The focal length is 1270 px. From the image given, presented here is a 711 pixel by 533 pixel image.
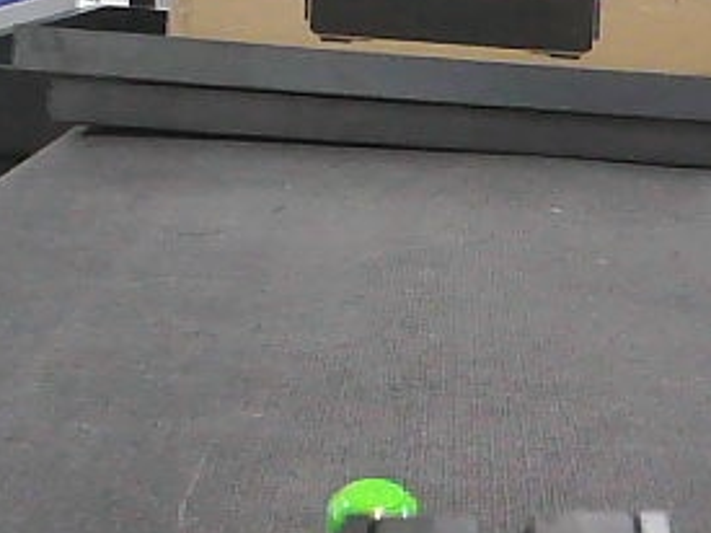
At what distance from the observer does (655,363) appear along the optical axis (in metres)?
0.619

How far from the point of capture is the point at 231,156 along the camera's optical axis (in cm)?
98.3

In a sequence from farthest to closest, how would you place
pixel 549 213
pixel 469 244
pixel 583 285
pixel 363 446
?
pixel 549 213
pixel 469 244
pixel 583 285
pixel 363 446

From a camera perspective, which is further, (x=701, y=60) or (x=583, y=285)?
(x=701, y=60)

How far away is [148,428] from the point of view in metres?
0.540

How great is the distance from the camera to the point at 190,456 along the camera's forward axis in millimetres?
515

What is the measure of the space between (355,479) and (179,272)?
0.262m

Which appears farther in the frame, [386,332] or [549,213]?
[549,213]

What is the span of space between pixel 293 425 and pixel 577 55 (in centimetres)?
57.1

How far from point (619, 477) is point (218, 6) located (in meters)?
0.637

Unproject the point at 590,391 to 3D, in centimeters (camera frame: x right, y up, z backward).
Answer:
(10.8, -5.8, -58.2)

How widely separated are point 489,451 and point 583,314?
0.583 ft

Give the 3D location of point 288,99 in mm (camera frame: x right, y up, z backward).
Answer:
(-53, 133, -1020)

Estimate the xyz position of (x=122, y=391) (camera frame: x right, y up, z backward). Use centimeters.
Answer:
(-10.1, -5.5, -57.4)

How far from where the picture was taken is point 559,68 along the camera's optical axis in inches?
39.12

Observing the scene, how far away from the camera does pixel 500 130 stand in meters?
1.016

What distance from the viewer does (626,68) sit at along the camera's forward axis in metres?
1.016

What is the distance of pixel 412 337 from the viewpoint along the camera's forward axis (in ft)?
2.099

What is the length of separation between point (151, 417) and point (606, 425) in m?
0.194

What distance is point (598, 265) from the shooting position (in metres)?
0.761

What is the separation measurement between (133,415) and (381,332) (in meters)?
0.146

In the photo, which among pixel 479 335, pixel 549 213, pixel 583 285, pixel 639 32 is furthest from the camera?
pixel 639 32

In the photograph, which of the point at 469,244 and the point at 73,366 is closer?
the point at 73,366
